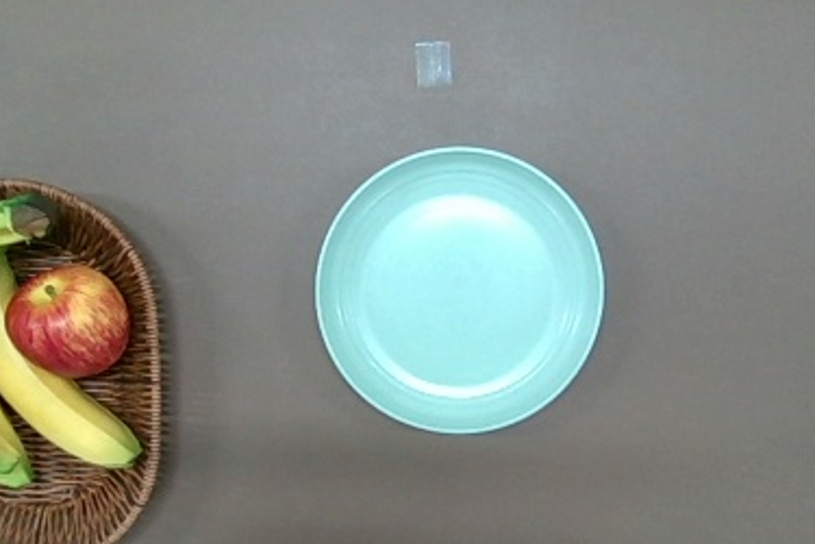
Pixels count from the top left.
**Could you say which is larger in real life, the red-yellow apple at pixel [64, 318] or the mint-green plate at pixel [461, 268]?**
The mint-green plate

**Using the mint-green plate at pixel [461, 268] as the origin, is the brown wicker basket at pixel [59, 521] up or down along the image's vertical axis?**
Down

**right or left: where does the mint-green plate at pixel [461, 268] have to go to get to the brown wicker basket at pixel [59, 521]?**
Left

